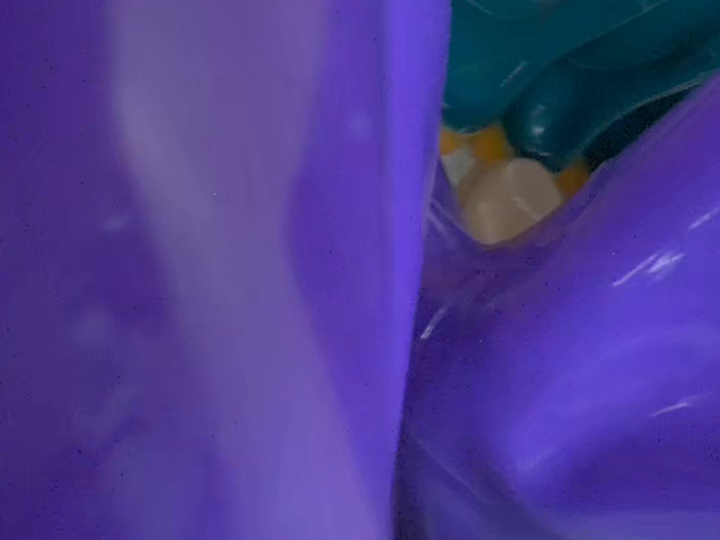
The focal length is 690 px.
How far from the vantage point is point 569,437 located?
0.223 meters

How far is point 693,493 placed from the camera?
7.95 inches

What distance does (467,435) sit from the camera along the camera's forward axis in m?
0.247

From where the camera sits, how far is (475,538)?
0.849ft

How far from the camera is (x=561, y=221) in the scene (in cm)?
23.6

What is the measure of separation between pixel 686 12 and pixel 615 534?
0.240 meters

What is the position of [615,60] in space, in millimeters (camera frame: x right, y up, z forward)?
(138, 107, 369)

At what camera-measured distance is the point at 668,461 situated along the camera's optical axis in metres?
0.205

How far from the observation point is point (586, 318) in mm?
215

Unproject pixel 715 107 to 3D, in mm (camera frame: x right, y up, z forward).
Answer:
(101, 44, 196)

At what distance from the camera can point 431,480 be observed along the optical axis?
26.1 cm

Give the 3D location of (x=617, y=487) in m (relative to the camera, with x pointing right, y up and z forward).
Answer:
(0.076, -0.060, 0.217)

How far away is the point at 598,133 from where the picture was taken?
0.409m
